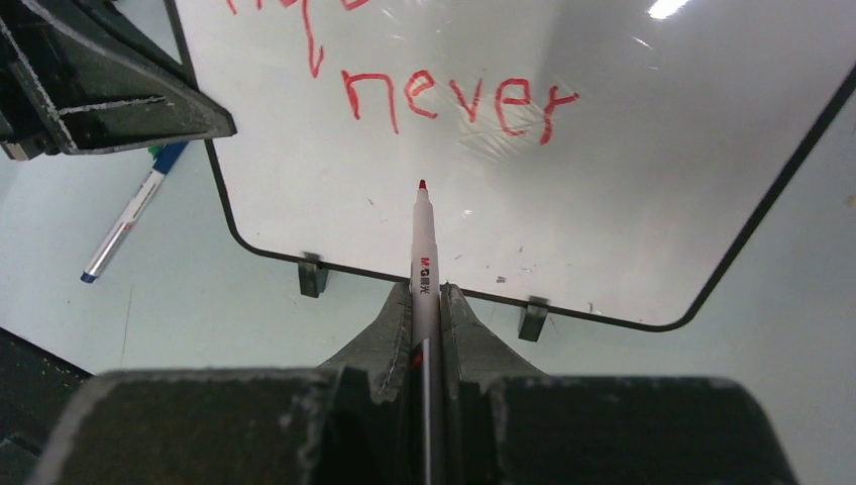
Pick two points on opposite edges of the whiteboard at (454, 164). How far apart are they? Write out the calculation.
Physical size ≈ 30.7 cm
Edge pixels: (214, 164), (797, 164)
Size in the image = 797 - 214 = 583 px
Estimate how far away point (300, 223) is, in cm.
28.6
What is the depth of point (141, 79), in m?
0.220
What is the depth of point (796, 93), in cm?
16.8
